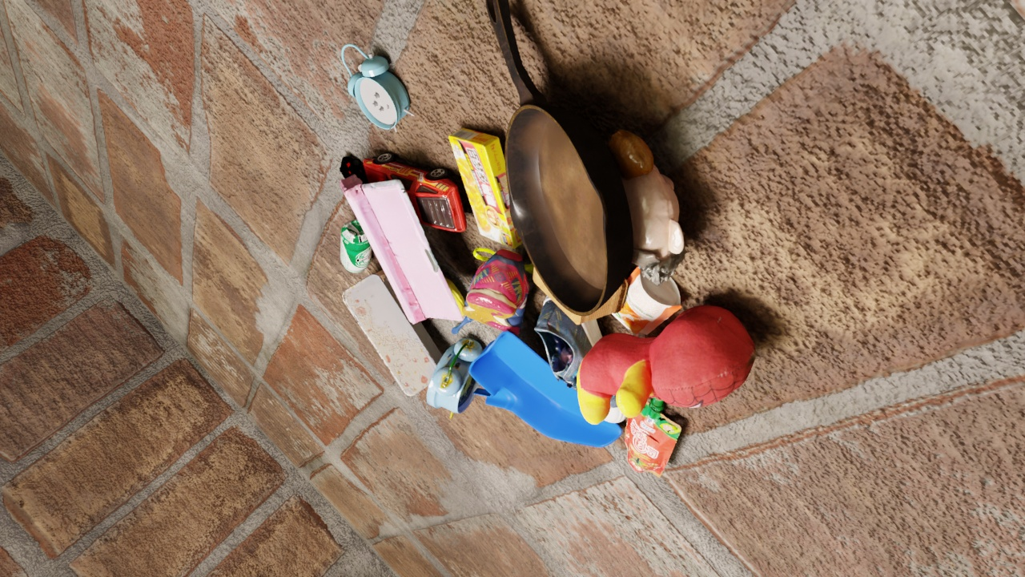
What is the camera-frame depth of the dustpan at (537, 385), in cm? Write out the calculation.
Edge pixels: (490, 343), (606, 446)
Real span parallel to the image plane ≈ 24.5 cm
Span in the image = √((606 − 490)² + (446 − 343)²) = 155 px
Focal length ≈ 730 px
Depth = focal length × real span / span in the image = 730 × 24.5 / 155 = 115.4 cm
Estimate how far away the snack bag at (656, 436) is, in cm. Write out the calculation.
Edge pixels: (664, 402), (633, 469)
Real span parallel to the image plane ≈ 10.4 cm
Span in the image = √((664 − 633)² + (469 − 402)²) = 74 px
Depth = focal length × real span / span in the image = 730 × 10.4 / 74 = 102.6 cm
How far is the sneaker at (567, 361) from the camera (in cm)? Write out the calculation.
Edge pixels: (546, 297), (622, 421)
Real span parallel to the image plane ≈ 19.6 cm
Span in the image = √((622 − 546)² + (421 − 297)²) = 145 px
Depth = focal length × real span / span in the image = 730 × 19.6 / 145 = 98.7 cm
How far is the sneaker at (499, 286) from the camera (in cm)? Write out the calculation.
Edge pixels: (506, 249), (494, 328)
Real span parallel to the image plane ≈ 11.0 cm
Span in the image = √((506 − 494)² + (328 − 249)²) = 80 px
Depth = focal length × real span / span in the image = 730 × 11.0 / 80 = 100.4 cm
